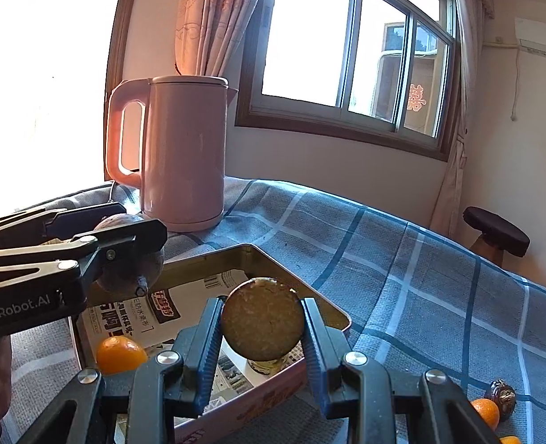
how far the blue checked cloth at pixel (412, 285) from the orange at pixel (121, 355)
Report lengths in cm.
Approx. 33.8 centimeters
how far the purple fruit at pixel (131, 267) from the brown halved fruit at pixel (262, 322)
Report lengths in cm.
Approx. 7.8 centimeters
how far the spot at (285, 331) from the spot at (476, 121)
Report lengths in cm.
Approx. 267.5 centimeters
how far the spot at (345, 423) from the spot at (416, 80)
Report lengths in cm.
Approx. 217.6 centimeters
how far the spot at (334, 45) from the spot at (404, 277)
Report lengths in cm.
Approx. 138.9 centimeters
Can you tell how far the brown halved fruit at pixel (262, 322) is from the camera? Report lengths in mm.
Approx. 100 millimeters
